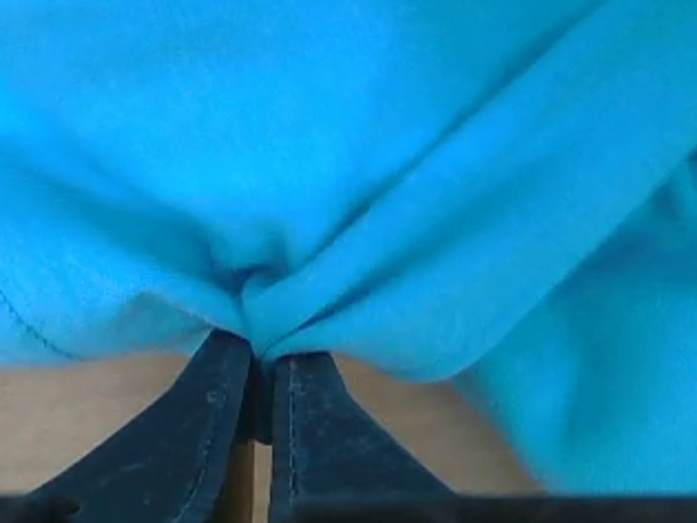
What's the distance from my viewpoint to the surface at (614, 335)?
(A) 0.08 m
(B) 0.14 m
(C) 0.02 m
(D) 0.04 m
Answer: B
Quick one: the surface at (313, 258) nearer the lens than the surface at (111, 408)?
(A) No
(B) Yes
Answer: B
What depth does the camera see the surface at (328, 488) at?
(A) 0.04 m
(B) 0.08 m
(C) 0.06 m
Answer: B
